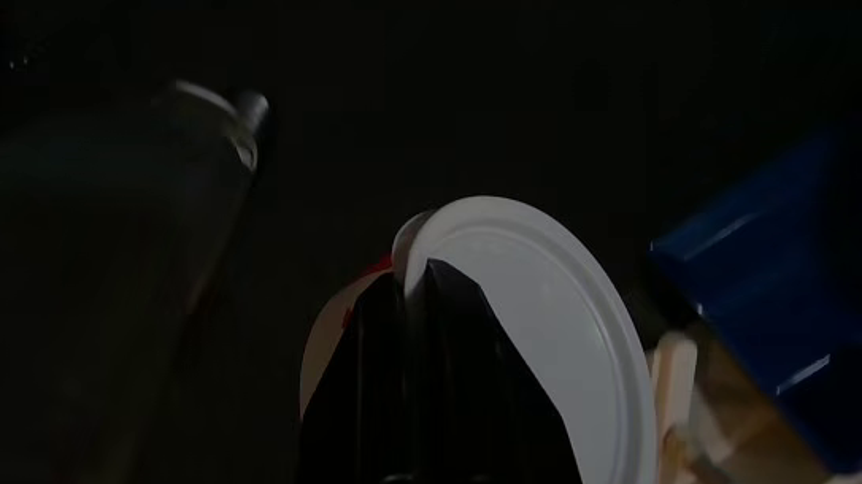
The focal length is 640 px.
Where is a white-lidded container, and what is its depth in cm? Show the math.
Location: (553, 364)
Edges: (446, 207), (652, 481)
Apparent size = √((652 - 446)² + (481 - 207)²) = 343 px
Actual size ≈ 6.6 cm
Distance = focal length · actual size / apparent size = 640 · 6.6 / 343 = 12.3 cm
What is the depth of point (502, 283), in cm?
13.1
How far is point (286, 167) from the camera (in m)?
0.682
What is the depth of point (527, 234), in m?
0.135
